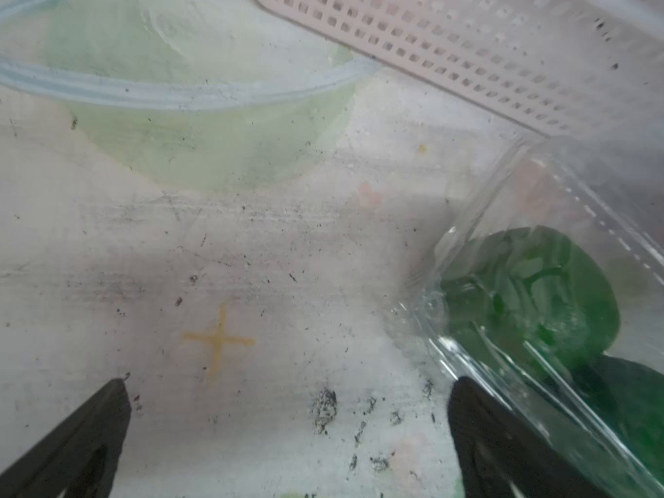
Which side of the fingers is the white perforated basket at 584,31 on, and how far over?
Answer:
Right 15.3 centimetres
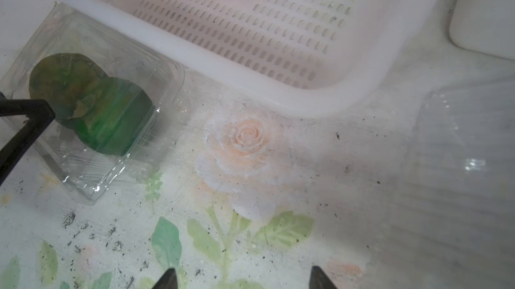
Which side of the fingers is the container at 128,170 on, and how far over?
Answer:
Left 12.8 centimetres
